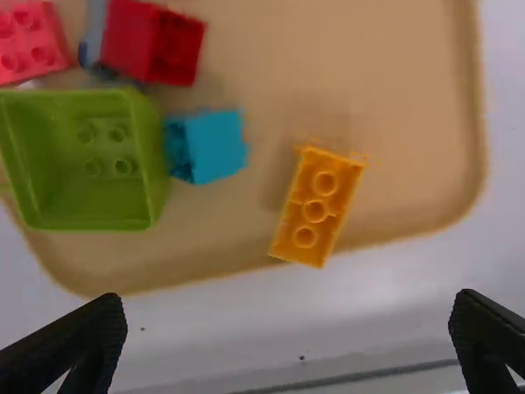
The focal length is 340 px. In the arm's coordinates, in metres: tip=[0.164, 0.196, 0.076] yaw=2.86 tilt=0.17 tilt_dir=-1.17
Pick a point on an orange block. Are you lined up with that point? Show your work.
Orange block: pixel (318, 204)
Spot straight below the gripper: (306, 200)
Gap right in the image ≈ 0.006 m
Gap up in the image ≈ -0.002 m
Image right, in the arm's axes = (cos(yaw), sin(yaw)) = (cos(2.86), sin(2.86)) = (-0.961, 0.278)
Image up, in the arm's axes = (-sin(yaw), cos(yaw)) = (-0.278, -0.961)
Move = gap right * image right + gap up * image up = 0.006 * (-0.961, 0.278) + (-0.002) * (-0.278, -0.961) = (-0.005, 0.004) m
Goal = tip + move = (0.164, 0.196) + (-0.005, 0.004) = (0.159, 0.200) m
Length of the move = sqrt((-0.005)^2 + 0.004^2) = 0.006 m
Lined up (within 0.02 m)? 0.006 < 0.02, so yes
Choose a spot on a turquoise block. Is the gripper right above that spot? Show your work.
Turquoise block: pixel (209, 146)
Spot straight below the gripper: (306, 200)
Gap right in the image ≈ -0.047 m
Gap up in the image ≈ 0.028 m
Image right, in the arm's axes = (cos(yaw), sin(yaw)) = (cos(2.86), sin(2.86)) = (-0.961, 0.278)
Image up, in the arm's axes = (-sin(yaw), cos(yaw)) = (-0.278, -0.961)
Move = gap right * image right + gap up * image up = -0.047 * (-0.961, 0.278) + 0.028 * (-0.278, -0.961) = (0.037, -0.040) m
Goal = tip + move = (0.164, 0.196) + (0.037, -0.040) = (0.201, 0.156) m
Length of the move = sqrt(0.037^2 + (-0.040)^2) = 0.054 m
Lined up (within 0.02 m)? 0.054 >= 0.02, so no
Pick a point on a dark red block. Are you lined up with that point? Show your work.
Dark red block: pixel (151, 42)
Spot straight below the gripper: (306, 200)
Gap right in the image ≈ -0.067 m
Gap up in the image ≈ 0.075 m
Image right, in the arm's axes = (cos(yaw), sin(yaw)) = (cos(2.86), sin(2.86)) = (-0.961, 0.278)
Image up, in the arm's axes = (-sin(yaw), cos(yaw)) = (-0.278, -0.961)
Move = gap right * image right + gap up * image up = -0.067 * (-0.961, 0.278) + 0.075 * (-0.278, -0.961) = (0.044, -0.091) m
Goal = tip + move = (0.164, 0.196) + (0.044, -0.091) = (0.208, 0.105) m
Length of the move = sqrt(0.044^2 + (-0.091)^2) = 0.101 m
Lined up (within 0.02 m)? 0.101 >= 0.02, so no
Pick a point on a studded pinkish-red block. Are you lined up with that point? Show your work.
Studded pinkish-red block: pixel (31, 42)
Spot straight below the gripper: (306, 200)
Gap right in the image ≈ -0.133 m
Gap up in the image ≈ 0.077 m
Image right, in the arm's axes = (cos(yaw), sin(yaw)) = (cos(2.86), sin(2.86)) = (-0.961, 0.278)
Image up, in the arm's axes = (-sin(yaw), cos(yaw)) = (-0.278, -0.961)
Move = gap right * image right + gap up * image up = -0.133 * (-0.961, 0.278) + 0.077 * (-0.278, -0.961) = (0.106, -0.111) m
Goal = tip + move = (0.164, 0.196) + (0.106, -0.111) = (0.270, 0.085) m
Length of the move = sqrt(0.106^2 + (-0.111)^2) = 0.153 m
Lined up (within 0.02 m)? 0.153 >= 0.02, so no
